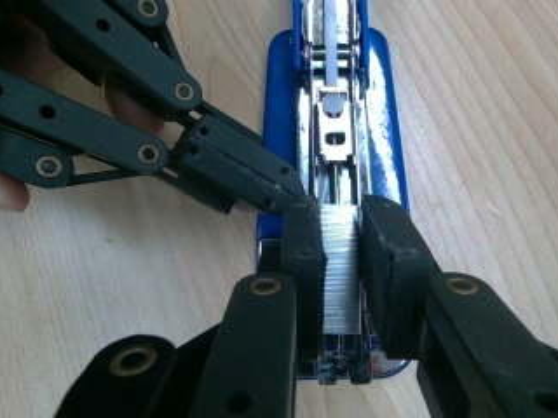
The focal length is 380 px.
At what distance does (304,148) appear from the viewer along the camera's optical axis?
5.16 inches

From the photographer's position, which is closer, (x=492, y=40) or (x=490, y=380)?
(x=490, y=380)

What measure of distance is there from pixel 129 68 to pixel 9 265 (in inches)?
4.20

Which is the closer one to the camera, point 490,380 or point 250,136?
point 490,380

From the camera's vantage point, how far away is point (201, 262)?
0.491 feet

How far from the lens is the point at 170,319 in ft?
0.48

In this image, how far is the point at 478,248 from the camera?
5.51 inches

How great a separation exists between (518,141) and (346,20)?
8.5 cm

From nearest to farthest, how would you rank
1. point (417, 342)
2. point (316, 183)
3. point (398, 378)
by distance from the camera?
point (417, 342) < point (316, 183) < point (398, 378)

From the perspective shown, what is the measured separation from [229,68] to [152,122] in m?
0.06

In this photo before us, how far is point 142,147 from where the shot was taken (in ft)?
0.33

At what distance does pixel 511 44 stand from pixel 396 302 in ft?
0.46

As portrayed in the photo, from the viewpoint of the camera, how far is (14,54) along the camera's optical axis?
110 millimetres

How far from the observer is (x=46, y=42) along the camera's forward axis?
0.390 ft

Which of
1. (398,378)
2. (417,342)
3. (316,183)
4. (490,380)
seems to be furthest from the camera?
(398,378)

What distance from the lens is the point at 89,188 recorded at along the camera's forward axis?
0.16 meters

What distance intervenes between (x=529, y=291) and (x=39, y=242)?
19.1 centimetres

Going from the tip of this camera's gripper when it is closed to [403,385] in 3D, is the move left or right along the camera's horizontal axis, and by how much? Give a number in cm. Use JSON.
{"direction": "right", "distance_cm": 2.7}

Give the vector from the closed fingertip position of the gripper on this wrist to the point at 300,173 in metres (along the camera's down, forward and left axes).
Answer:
(-0.018, 0.017, 0.010)

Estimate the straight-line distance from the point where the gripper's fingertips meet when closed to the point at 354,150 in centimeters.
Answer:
2.6

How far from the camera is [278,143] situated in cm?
14.4

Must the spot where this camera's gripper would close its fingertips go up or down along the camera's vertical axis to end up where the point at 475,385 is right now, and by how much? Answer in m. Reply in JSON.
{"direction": "down", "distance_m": 0.018}

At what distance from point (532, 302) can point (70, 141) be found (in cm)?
15.8

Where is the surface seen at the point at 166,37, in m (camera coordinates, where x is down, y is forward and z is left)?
(-0.048, 0.107, 0.031)

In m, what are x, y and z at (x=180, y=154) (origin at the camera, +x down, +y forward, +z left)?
(-0.015, 0.107, 0.027)

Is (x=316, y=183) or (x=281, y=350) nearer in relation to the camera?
(x=281, y=350)

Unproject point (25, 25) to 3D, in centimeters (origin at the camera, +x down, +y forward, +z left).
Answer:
(-5.1, 10.9, 6.9)
